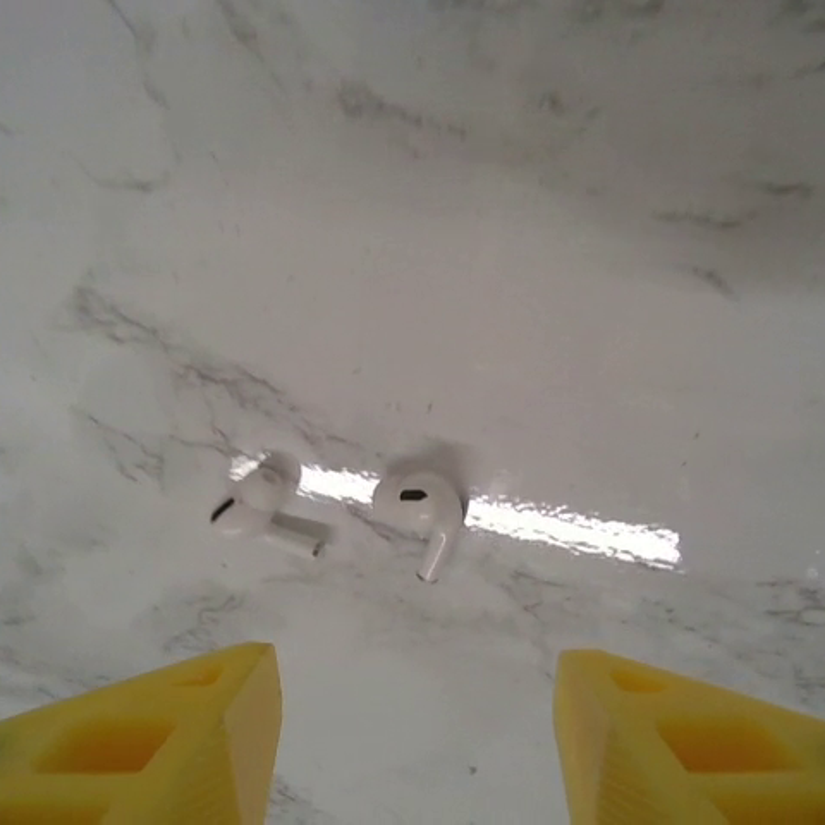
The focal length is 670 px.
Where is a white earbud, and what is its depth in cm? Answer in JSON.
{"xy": [420, 502], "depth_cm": 16.4}
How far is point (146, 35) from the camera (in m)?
0.16
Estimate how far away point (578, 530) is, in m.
0.17
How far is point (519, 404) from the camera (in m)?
0.16
